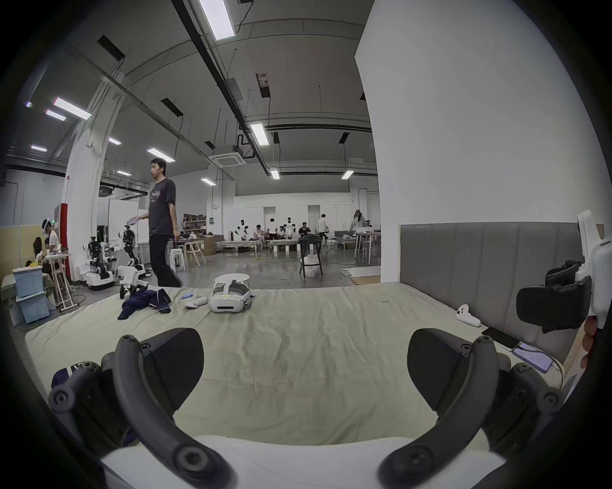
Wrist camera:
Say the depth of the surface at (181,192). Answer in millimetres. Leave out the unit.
7428

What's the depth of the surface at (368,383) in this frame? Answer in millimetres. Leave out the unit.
326

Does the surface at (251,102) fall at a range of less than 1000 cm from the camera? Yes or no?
Yes

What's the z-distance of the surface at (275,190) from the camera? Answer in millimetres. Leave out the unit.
7695

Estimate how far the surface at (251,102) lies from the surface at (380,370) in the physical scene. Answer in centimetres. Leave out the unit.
686.8

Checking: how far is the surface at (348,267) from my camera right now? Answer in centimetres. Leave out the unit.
405.4

